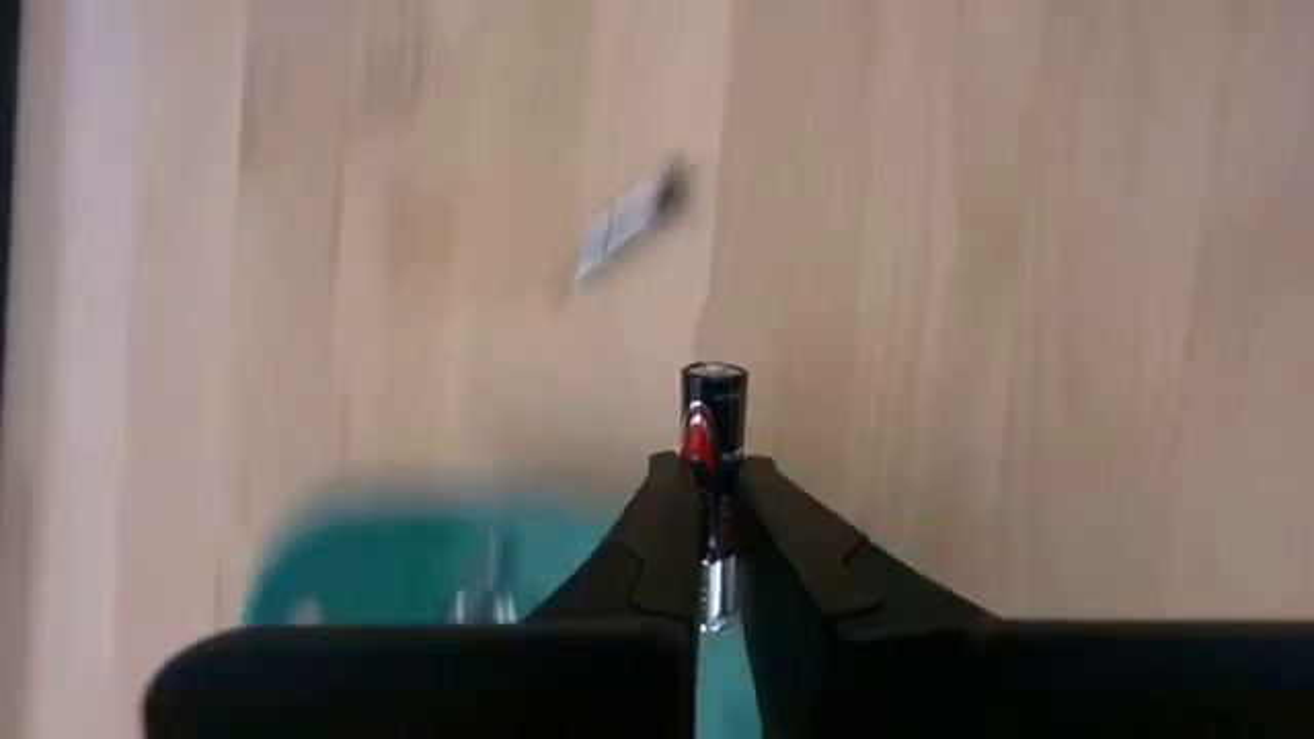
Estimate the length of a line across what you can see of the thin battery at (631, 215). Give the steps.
Real size: about 4.5 cm
Endpoints: (576, 258), (686, 175)
Apparent size = sqrt((686 - 576)^2 + (258 - 175)^2) = 138 px
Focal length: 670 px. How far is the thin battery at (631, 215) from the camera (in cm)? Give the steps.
Depth = focal length * real size / apparent size = 670 * 4.5 / 138 = 21.8 cm
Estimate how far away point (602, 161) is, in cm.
21.9
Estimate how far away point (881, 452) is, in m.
0.203
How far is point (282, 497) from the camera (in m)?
0.248
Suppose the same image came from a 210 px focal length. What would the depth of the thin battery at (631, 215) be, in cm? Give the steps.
Depth = focal length * real size / apparent size = 210 * 4.5 / 138 = 6.8 cm
